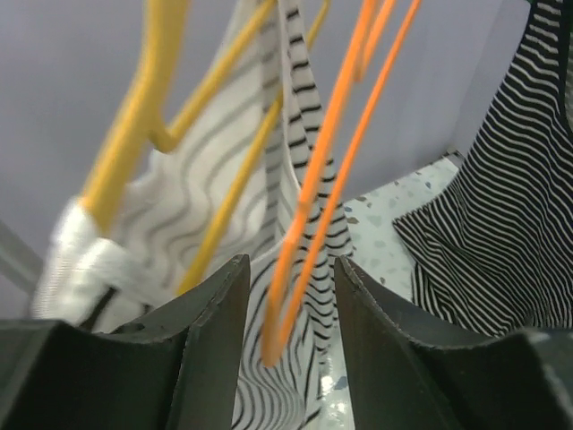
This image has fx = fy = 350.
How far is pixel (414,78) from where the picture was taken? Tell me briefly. The range from the camera to pixel (414,78) is 543 millimetres.
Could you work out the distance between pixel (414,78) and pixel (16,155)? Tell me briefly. A straight line from pixel (414,78) to pixel (16,155) would be 530 millimetres long.
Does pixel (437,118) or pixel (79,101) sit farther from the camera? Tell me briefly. Of pixel (437,118) and pixel (79,101), the more remote from the camera is pixel (437,118).
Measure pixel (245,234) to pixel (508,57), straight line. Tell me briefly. distance from pixel (245,234) to pixel (508,57) is roughly 543 millimetres
